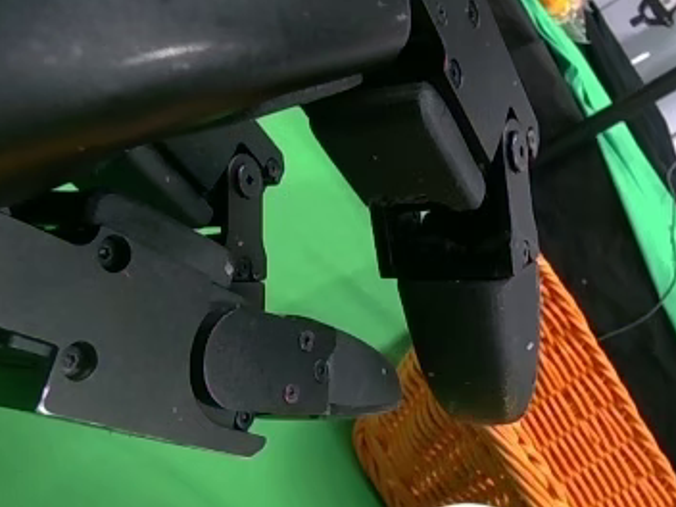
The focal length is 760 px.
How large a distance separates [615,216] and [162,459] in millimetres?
741

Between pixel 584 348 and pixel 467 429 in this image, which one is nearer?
pixel 467 429

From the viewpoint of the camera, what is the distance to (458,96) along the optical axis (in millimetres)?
114

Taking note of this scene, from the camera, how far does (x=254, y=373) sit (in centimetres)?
12.6

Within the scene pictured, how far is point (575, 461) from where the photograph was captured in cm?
44.6

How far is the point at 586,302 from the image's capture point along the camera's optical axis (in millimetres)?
925

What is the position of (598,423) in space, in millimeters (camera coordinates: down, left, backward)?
(104, -159, -444)

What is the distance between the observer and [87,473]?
0.25m

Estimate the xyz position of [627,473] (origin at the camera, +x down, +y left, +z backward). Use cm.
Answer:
(13.5, -17.6, -44.1)

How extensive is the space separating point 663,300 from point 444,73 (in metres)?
0.87

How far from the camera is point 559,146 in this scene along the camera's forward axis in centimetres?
87.1

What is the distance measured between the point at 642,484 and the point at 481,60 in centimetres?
39.7

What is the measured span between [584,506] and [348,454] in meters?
0.18

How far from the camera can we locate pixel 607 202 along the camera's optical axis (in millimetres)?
887

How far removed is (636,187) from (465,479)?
28.62 inches

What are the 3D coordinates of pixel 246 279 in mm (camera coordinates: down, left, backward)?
(5, 16, -140)

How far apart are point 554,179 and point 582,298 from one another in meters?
0.16

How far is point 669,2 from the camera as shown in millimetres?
1316

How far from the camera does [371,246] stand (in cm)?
46.5
